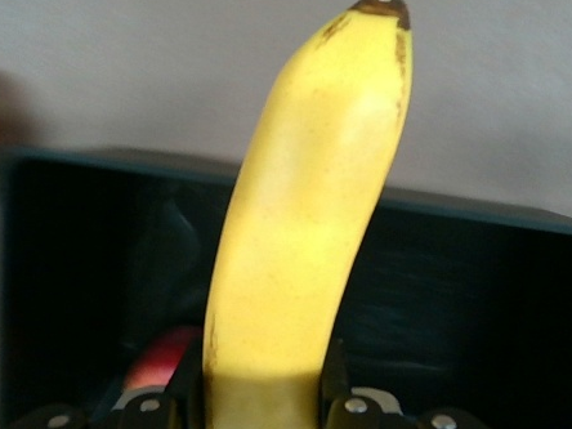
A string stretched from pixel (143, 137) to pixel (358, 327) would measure 7.6 inches.
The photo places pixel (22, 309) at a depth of 9.8 inches.
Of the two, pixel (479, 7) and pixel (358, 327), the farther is pixel (358, 327).
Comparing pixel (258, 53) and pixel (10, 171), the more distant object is pixel (258, 53).
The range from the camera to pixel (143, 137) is 12.6 inches.
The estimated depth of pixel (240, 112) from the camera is 12.4 inches.
